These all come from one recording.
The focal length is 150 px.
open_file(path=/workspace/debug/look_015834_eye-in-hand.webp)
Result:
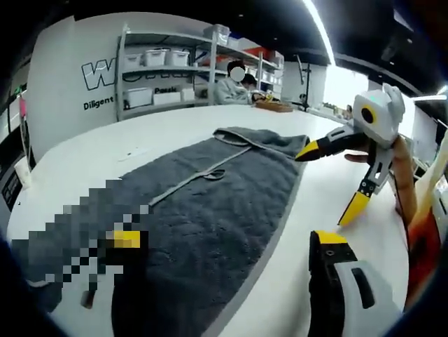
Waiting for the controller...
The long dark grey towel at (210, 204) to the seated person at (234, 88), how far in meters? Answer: 1.62 meters
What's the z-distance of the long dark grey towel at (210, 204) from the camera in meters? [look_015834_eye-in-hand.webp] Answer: 0.18 meters
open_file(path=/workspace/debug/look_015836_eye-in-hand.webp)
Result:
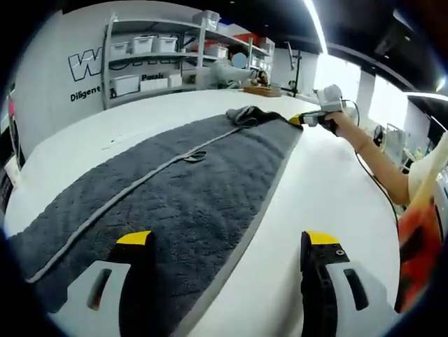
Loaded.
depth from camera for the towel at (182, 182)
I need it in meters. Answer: 0.18 meters
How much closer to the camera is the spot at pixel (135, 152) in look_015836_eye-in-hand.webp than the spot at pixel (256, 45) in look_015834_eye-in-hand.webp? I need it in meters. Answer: 3.17 meters
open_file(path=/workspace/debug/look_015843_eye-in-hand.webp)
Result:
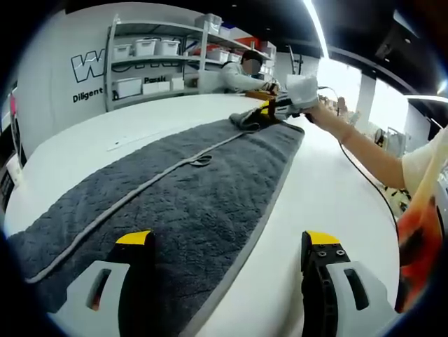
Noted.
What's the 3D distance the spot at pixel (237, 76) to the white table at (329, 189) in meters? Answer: 1.25 meters
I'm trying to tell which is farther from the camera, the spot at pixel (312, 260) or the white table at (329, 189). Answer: The white table at (329, 189)
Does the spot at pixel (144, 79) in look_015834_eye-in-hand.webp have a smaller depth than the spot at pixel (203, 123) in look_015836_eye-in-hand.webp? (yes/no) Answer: No
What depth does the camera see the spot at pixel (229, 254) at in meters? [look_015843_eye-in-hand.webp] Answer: 0.11 meters
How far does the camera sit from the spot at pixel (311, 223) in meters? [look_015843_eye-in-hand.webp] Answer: 0.15 meters
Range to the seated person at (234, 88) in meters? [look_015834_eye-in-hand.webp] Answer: 1.50 meters
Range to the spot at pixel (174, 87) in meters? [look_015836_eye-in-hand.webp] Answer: 2.06 meters
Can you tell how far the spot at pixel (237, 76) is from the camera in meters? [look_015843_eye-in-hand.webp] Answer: 1.13 meters
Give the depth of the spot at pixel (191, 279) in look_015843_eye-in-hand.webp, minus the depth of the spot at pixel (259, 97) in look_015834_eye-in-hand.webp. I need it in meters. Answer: -1.18 meters
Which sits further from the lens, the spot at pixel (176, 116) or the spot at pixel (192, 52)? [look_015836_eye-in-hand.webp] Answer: The spot at pixel (192, 52)
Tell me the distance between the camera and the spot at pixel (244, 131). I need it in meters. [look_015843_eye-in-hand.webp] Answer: 0.35 meters
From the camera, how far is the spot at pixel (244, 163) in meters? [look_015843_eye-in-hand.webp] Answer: 0.24 meters
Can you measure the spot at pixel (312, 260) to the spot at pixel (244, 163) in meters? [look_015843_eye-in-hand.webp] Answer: 0.19 meters
